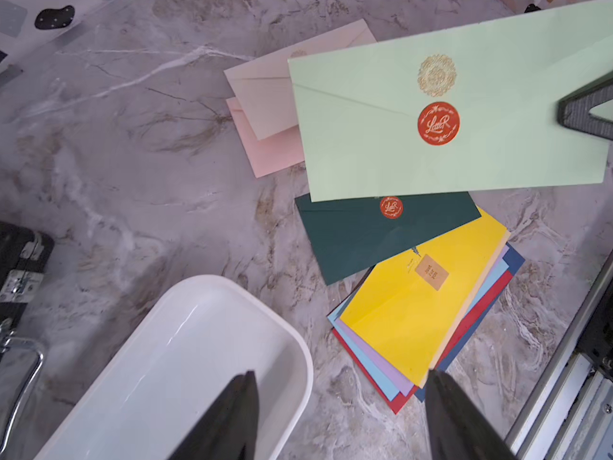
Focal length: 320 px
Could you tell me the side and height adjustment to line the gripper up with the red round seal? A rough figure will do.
Right by 7 cm / up by 3 cm.
